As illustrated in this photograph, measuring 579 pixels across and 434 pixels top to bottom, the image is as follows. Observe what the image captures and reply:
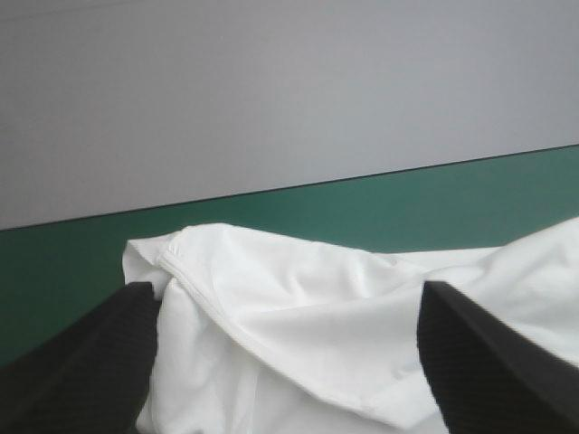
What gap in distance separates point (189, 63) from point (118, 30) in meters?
0.11

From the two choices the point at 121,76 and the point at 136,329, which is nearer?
the point at 136,329

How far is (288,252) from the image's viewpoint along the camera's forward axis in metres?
0.34

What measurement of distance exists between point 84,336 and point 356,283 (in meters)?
0.26

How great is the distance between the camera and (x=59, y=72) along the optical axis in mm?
476

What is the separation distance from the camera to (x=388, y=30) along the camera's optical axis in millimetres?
479

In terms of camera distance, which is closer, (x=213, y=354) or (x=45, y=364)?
(x=45, y=364)

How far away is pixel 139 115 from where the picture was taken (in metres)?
0.44

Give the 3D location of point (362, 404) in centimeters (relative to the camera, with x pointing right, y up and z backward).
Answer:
(4.8, -13.3, -28.6)

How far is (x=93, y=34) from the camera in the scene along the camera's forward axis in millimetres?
506

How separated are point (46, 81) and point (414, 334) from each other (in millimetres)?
431

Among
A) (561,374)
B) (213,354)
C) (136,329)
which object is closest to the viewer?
(561,374)

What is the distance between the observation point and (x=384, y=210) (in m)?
0.36

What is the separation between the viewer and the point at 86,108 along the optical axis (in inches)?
17.53

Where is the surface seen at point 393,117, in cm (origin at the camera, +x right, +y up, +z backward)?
(9.9, 7.2, -41.5)

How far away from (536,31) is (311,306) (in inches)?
14.77

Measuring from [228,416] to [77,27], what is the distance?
45.2cm

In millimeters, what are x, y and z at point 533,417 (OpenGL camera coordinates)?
(38, -34, -69)

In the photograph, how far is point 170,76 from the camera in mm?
462

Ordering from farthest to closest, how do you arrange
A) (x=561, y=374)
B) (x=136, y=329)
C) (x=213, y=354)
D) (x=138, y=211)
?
(x=138, y=211), (x=213, y=354), (x=136, y=329), (x=561, y=374)

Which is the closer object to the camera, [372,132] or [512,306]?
[512,306]

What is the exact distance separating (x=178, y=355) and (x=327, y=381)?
0.318ft

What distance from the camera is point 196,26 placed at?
503 mm
